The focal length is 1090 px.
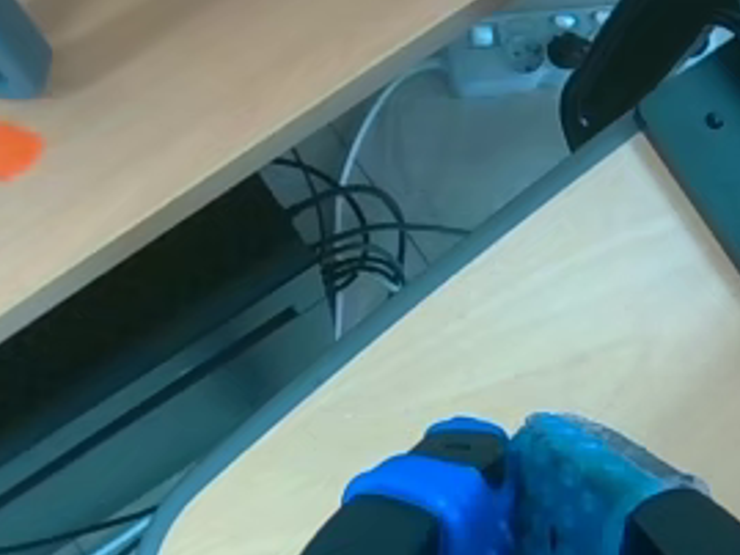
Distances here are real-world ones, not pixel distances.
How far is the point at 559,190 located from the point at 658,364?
0.223 ft

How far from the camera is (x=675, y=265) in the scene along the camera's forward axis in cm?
36.8

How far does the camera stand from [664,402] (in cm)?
36.0

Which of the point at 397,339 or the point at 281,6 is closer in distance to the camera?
the point at 397,339

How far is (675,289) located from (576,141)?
0.167 m

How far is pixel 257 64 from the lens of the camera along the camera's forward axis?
1.294 ft

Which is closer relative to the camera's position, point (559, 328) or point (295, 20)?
point (559, 328)

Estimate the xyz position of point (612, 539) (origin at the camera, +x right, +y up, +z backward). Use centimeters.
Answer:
(2.4, -2.6, -10.3)

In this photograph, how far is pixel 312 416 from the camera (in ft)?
1.174

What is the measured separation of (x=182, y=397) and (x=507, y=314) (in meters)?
0.324

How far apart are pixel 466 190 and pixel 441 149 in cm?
5.1

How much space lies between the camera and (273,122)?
0.391 meters

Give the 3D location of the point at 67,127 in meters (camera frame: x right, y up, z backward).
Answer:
(-0.105, 0.051, -0.390)

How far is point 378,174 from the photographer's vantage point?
1135 millimetres

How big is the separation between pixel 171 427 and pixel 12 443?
7.15 inches

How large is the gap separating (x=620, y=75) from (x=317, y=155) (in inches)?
26.47

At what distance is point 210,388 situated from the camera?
0.677m

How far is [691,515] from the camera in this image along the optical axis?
0.331 feet

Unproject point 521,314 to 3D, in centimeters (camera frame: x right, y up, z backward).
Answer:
(5.1, -1.3, -36.5)

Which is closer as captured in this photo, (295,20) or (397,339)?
(397,339)

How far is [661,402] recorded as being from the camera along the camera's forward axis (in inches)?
14.19
